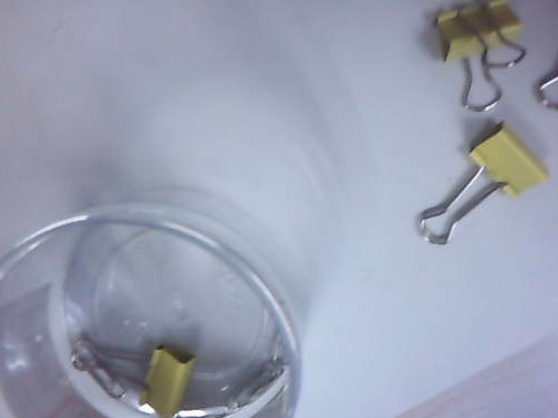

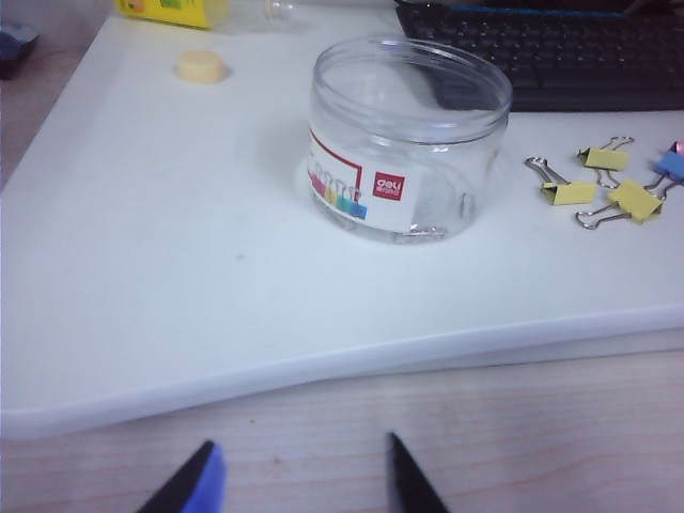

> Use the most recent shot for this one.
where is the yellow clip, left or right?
right
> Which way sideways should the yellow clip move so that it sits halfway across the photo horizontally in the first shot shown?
right
